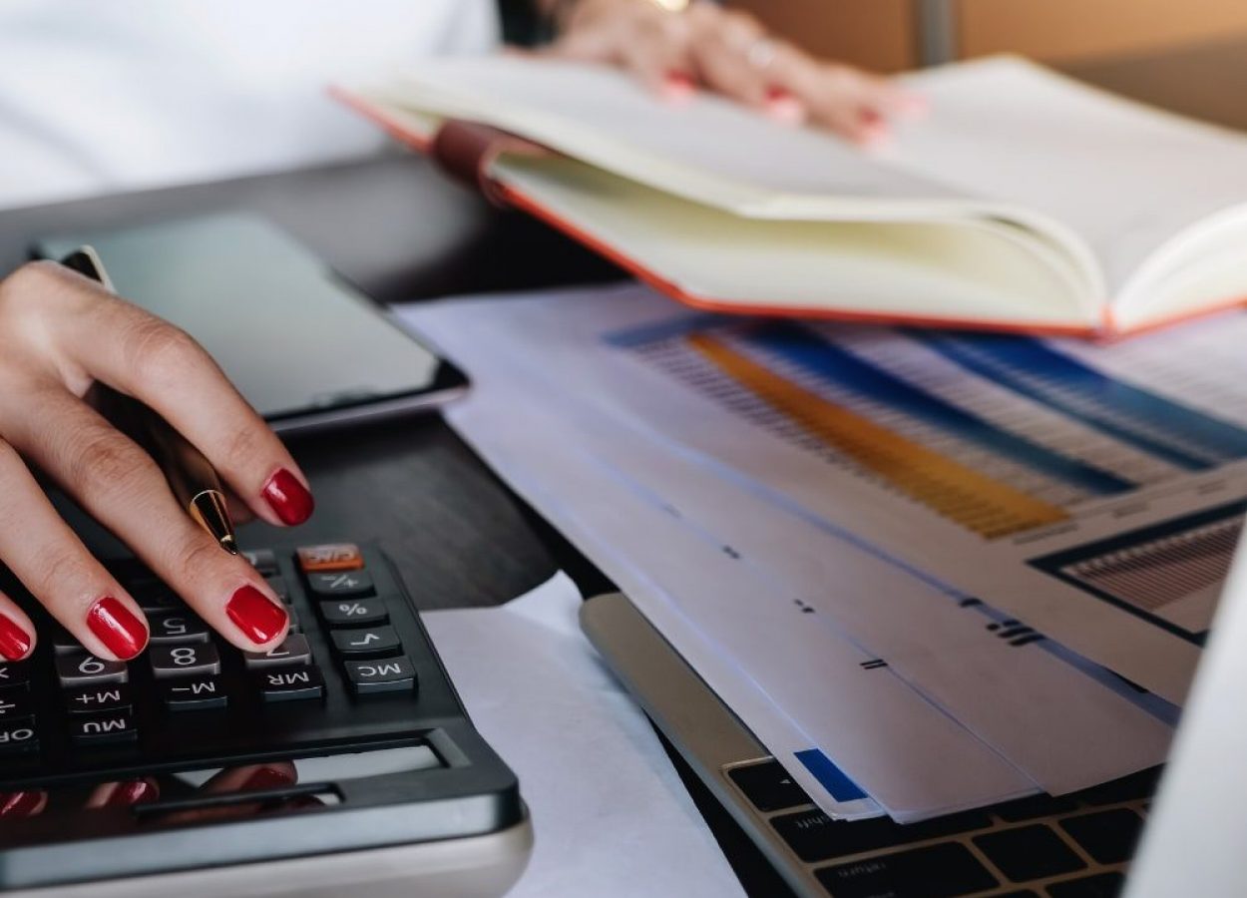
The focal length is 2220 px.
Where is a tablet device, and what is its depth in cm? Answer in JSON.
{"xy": [273, 318], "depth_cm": 67.4}
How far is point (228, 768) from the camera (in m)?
0.438
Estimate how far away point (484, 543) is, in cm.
55.4
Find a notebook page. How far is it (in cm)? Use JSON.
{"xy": [657, 136], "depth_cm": 73.5}
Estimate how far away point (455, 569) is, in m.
0.540
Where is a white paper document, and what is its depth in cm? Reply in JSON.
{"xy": [946, 450], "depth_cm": 60.2}
